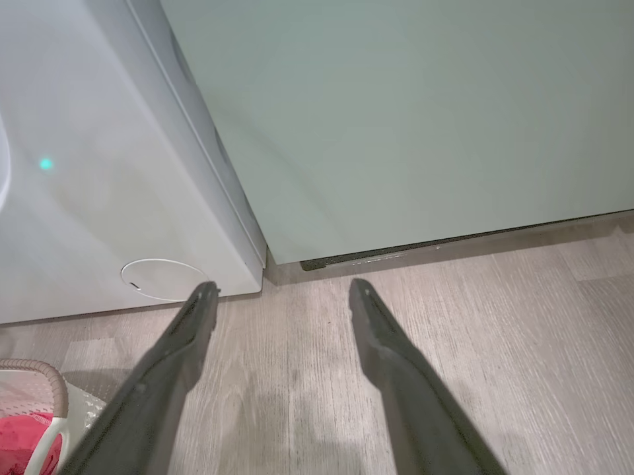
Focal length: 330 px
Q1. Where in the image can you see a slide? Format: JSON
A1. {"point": null}

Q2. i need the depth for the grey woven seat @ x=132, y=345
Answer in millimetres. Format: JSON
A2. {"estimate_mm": null}

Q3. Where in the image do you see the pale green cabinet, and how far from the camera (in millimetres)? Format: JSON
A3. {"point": [419, 118], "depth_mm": 249}

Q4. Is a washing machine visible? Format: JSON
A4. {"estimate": true}

